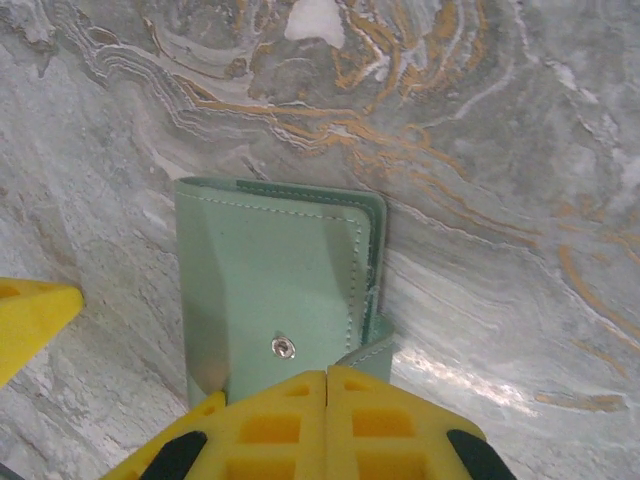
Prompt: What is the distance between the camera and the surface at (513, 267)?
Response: 12.1 cm.

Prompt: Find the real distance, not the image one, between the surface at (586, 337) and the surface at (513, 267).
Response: 3.0 cm.

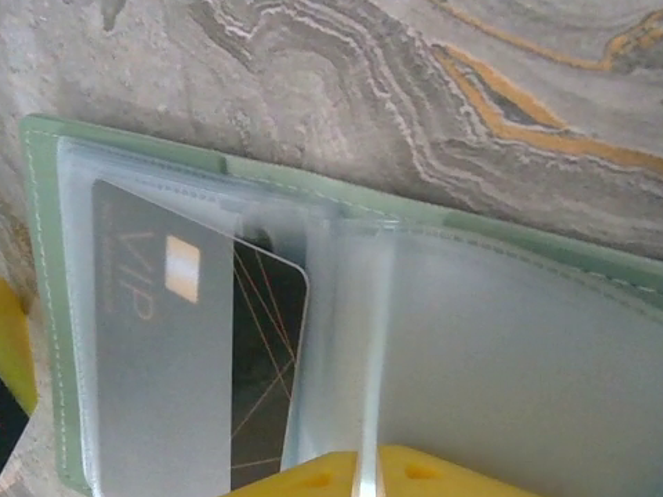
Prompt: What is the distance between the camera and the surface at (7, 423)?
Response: 13.5 cm.

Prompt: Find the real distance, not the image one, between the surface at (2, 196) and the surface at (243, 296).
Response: 9.7 cm.

